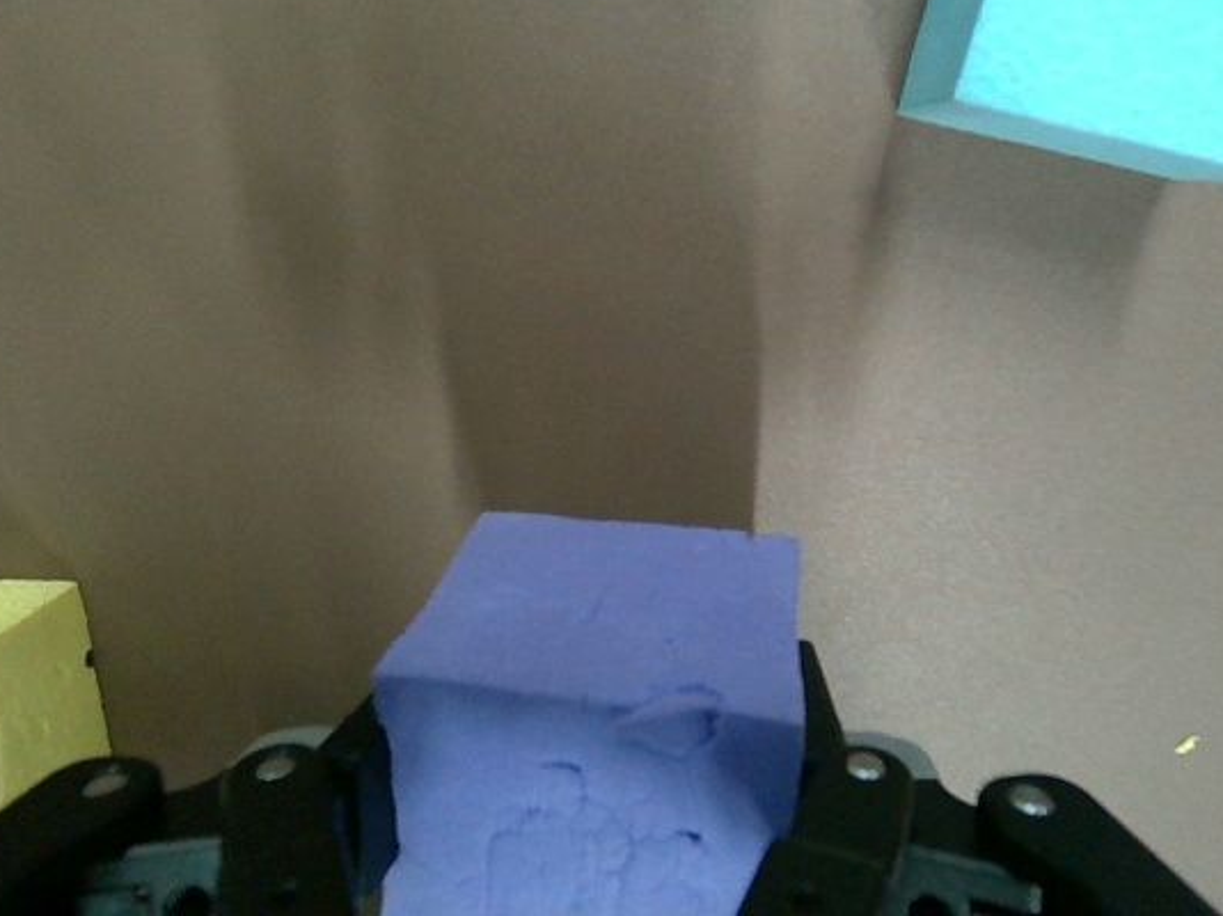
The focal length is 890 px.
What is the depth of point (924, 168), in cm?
19.0
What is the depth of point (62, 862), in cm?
9.3
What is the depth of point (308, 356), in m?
0.216
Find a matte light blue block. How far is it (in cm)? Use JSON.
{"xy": [1162, 1], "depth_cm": 12.3}
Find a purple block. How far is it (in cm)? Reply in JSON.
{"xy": [594, 697], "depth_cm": 11.5}
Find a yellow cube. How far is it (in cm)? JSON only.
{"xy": [12, 681], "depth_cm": 21.9}
